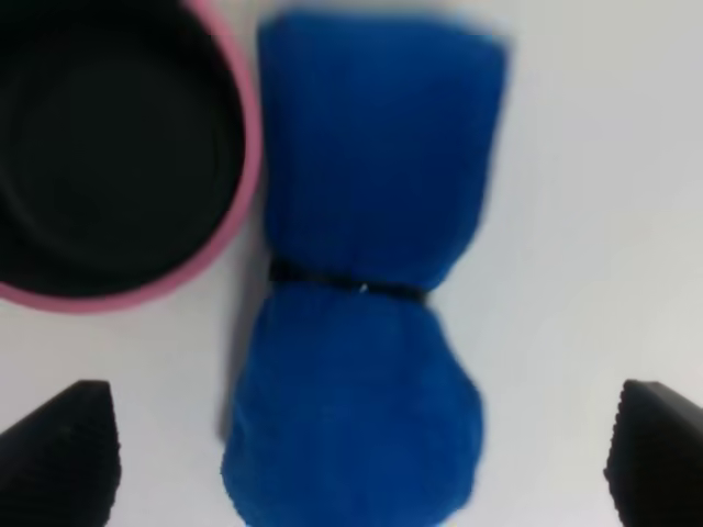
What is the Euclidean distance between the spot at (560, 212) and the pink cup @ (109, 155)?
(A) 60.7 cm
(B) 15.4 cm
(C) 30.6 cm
(B) 15.4 cm
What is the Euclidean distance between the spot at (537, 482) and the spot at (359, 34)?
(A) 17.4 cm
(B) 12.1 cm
(A) 17.4 cm
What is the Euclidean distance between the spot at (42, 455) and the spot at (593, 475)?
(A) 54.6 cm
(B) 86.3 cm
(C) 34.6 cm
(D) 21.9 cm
(D) 21.9 cm
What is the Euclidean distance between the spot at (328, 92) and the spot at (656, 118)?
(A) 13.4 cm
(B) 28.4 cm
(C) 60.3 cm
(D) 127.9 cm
(A) 13.4 cm
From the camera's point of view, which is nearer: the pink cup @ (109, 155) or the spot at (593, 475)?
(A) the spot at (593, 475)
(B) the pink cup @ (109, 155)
(B) the pink cup @ (109, 155)
